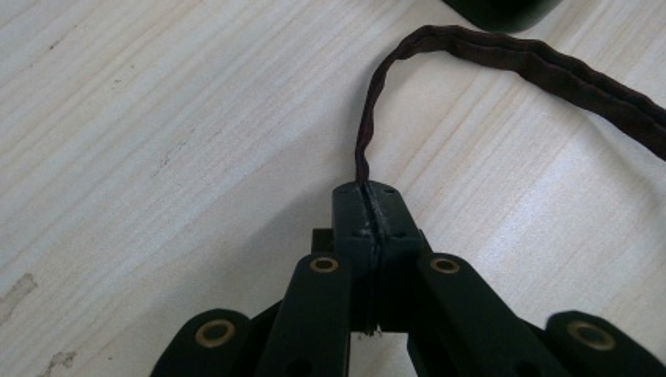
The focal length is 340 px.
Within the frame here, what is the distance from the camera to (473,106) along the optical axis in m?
0.12

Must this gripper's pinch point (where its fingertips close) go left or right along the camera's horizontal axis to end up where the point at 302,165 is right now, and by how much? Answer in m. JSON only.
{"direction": "left", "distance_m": 0.020}

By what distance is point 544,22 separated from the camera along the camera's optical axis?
0.12m

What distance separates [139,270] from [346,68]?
9.7 cm

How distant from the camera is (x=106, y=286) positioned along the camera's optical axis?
108mm

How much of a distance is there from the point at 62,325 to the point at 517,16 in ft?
0.59

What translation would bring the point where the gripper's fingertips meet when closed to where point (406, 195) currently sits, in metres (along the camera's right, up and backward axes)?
(0.015, 0.005, -0.001)

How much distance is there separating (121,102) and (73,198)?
0.117 feet

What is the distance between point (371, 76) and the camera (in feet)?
0.39

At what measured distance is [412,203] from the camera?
0.375 feet

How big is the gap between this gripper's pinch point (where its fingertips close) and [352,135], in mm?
26

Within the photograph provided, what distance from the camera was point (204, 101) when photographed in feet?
0.38

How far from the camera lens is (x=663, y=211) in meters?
0.12

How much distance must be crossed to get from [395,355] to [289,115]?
0.09 metres

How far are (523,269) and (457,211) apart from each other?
2.9 cm

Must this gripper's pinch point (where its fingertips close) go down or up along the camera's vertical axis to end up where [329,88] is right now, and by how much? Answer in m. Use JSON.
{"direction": "up", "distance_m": 0.042}

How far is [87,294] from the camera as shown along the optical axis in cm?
10.8

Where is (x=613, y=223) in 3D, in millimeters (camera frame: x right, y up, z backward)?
(96, -12, -115)

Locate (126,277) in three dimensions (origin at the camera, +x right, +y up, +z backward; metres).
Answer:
(-0.066, -0.028, -0.109)

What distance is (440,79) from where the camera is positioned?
4.73 inches

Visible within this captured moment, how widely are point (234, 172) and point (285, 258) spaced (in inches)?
1.31

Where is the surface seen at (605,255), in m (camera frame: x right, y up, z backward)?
(0.092, -0.022, -0.114)
